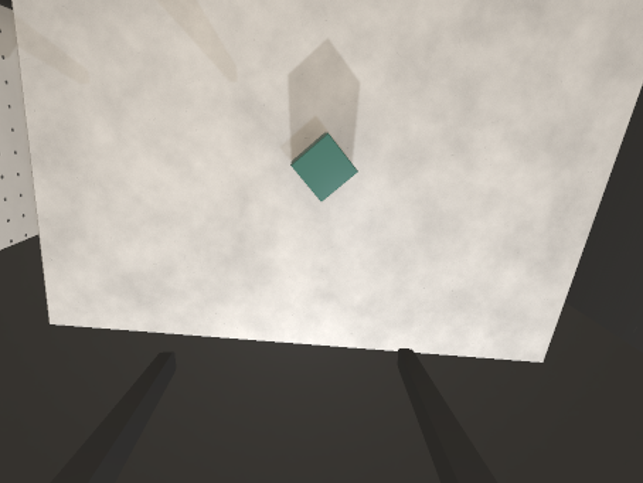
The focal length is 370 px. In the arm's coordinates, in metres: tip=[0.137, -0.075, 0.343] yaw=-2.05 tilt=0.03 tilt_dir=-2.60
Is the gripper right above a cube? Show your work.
Cube: at (323, 166)
Where the gripper would land: (294, 200)
Gap right in the image ≈ 0.028 m
Gap up in the image ≈ 0.038 m
Image right, in the arm's axes = (cos(yaw), sin(yaw)) = (cos(-2.05), sin(-2.05)) = (-0.461, -0.887)
Image up, in the arm's axes = (-sin(yaw), cos(yaw)) = (0.887, -0.461)
Move = gap right · image right + gap up · image up = 0.028 · (-0.461, -0.887) + 0.038 · (0.887, -0.461) = (0.021, -0.042) m
Goal = tip + move = (0.137, -0.075) + (0.021, -0.042) = (0.158, -0.117) m
Length of the move = √(0.021² + (-0.042)²) = 0.047 m
Lined up (within 0.02 m)? 0.047 ≥ 0.02, so no
